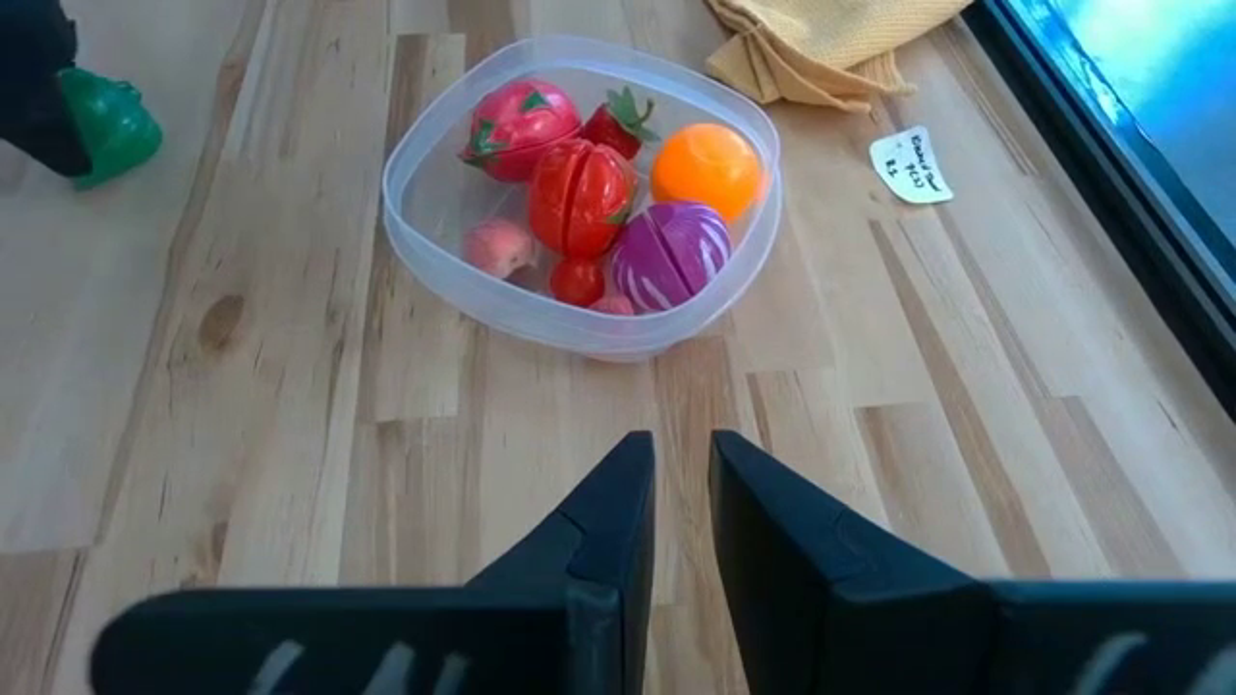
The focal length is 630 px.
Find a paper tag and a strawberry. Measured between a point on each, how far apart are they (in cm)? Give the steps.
Paper tag: pixel (902, 157), depth ~ 38.4 cm
Strawberry: pixel (615, 128), depth ~ 31.5 cm
Offset across the image ~ 17.6 cm
Depth offset = 38.4 - 31.5 = 6.9 cm
Straight-line distance = sqrt(offset across the image**2 + depth offset**2) = sqrt(17.6**2 + 6.9**2) = 18.9 cm
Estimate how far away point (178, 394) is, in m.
0.271
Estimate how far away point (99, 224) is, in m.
0.317
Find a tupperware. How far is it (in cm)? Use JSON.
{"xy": [439, 194], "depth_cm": 34.4}
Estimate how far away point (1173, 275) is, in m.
0.332
